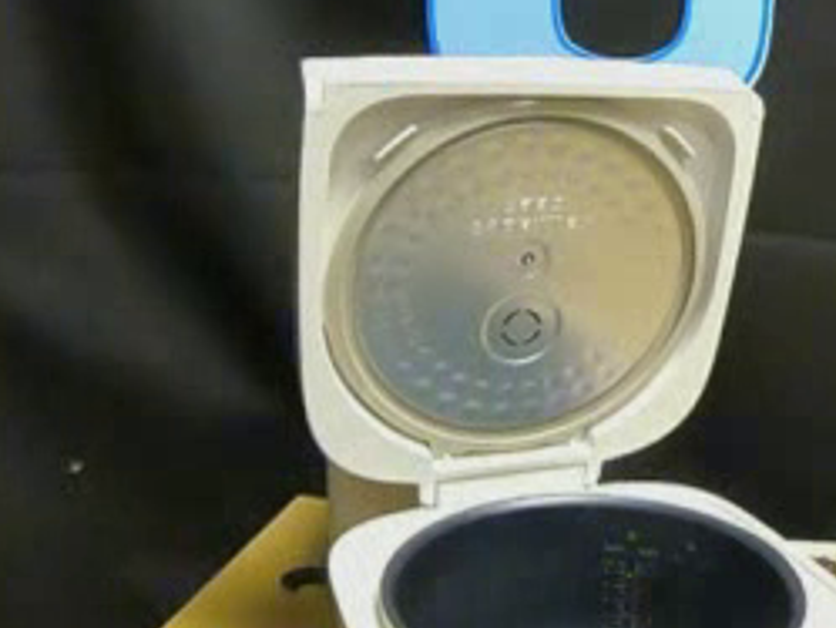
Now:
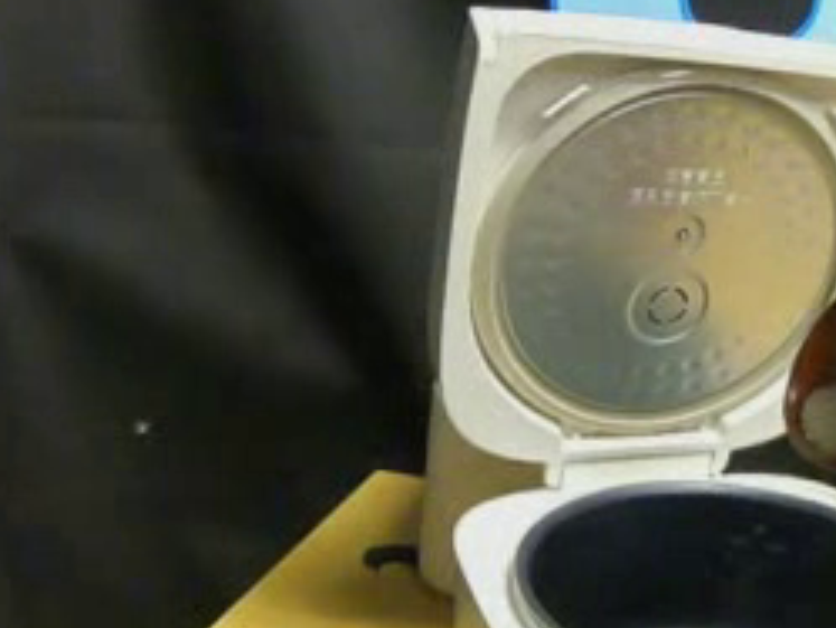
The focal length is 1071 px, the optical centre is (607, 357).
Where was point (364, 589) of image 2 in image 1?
[281, 610]
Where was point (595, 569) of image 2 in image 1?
[458, 582]
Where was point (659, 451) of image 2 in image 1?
[529, 466]
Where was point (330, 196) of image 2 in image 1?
[233, 235]
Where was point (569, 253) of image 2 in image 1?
[417, 284]
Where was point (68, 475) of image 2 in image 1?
[8, 513]
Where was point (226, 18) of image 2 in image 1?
[120, 66]
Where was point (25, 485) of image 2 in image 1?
out of view
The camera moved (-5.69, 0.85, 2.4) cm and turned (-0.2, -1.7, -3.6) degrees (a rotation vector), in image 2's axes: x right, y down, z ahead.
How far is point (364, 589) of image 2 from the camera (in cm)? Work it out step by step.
Match in image 1: (281, 610)
Lens distortion: too large to triangulate
Estimated depth: about 72.1 cm
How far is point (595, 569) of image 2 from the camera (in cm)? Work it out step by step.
Match in image 1: (458, 582)
Lens distortion: too large to triangulate
Estimated depth: about 54.8 cm
